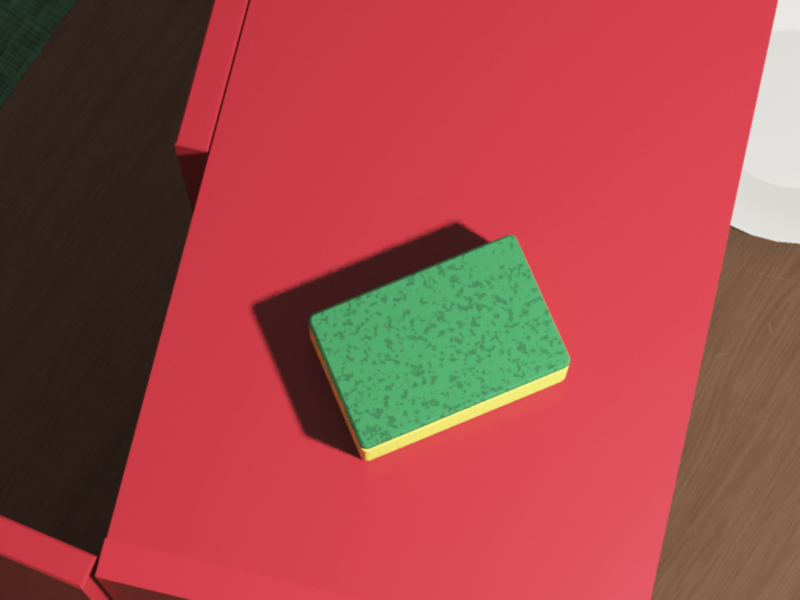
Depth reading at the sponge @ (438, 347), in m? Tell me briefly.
About 0.974 metres.

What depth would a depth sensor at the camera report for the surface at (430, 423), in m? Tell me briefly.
0.970 metres or so.

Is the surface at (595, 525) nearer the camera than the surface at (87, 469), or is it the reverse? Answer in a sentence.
The surface at (595, 525) is nearer.

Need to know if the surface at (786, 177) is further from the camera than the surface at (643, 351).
yes

